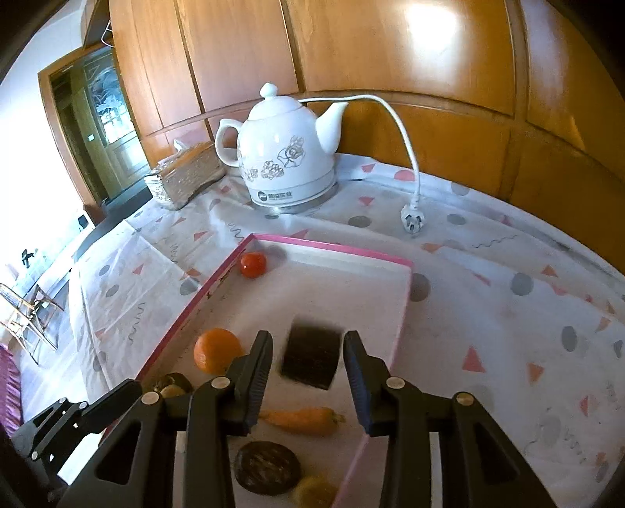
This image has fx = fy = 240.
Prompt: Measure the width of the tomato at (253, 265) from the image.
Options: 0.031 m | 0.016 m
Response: 0.031 m

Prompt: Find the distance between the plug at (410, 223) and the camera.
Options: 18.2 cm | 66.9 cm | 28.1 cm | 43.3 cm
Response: 28.1 cm

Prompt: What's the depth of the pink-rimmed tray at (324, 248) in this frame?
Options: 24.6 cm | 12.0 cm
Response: 24.6 cm

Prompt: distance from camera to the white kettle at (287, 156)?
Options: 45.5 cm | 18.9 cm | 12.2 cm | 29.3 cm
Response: 29.3 cm

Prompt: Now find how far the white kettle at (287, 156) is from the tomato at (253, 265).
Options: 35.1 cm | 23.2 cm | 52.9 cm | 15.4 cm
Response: 15.4 cm

